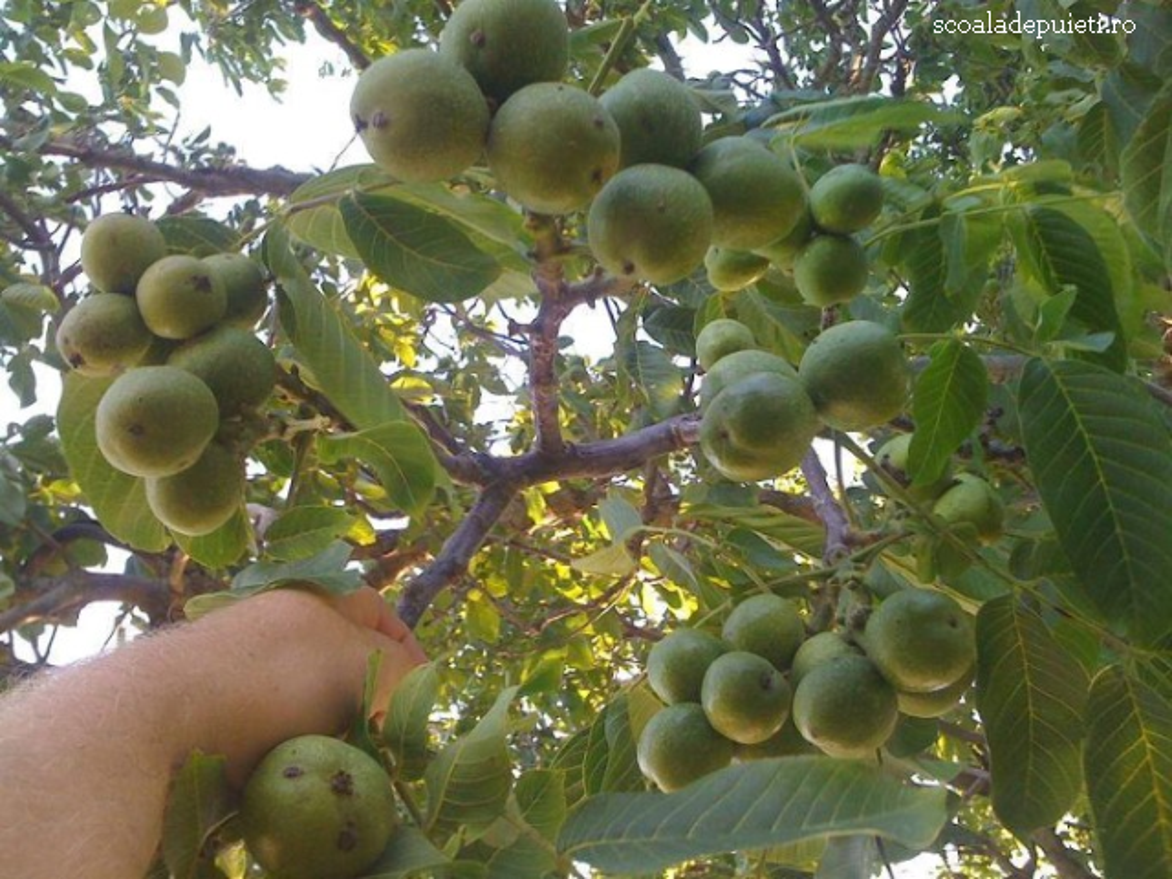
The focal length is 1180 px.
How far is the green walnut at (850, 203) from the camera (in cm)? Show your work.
Endpoints: (808, 199), (883, 199)
Actual span: about 3.1 cm
Span in the image = 883 - 808 = 75 px
Depth = focal length * actual span / span in the image = 1180 * 3.1 / 75 = 48.8 cm
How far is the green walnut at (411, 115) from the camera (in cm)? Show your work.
Endpoints: (349, 114), (490, 114)
Actual span: about 5.1 cm
Span in the image = 490 - 349 = 141 px
Depth = focal length * actual span / span in the image = 1180 * 5.1 / 141 = 42.7 cm
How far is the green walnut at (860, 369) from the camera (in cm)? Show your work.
Endpoints: (798, 375), (909, 375)
Actual span: about 4.5 cm
Span in the image = 909 - 798 = 111 px
Depth = focal length * actual span / span in the image = 1180 * 4.5 / 111 = 47.8 cm
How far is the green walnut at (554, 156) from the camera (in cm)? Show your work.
Endpoints: (486, 147), (621, 147)
Actual span: about 4.8 cm
Span in the image = 621 - 486 = 135 px
Depth = focal length * actual span / span in the image = 1180 * 4.8 / 135 = 42.0 cm
